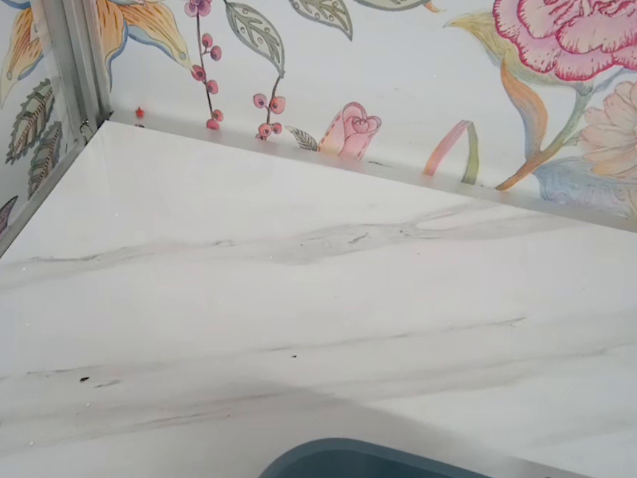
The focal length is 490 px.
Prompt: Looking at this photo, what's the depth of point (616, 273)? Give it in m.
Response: About 0.44 m.

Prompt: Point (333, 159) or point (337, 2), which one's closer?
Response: Point (337, 2).

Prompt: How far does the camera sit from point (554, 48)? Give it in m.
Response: About 0.45 m.

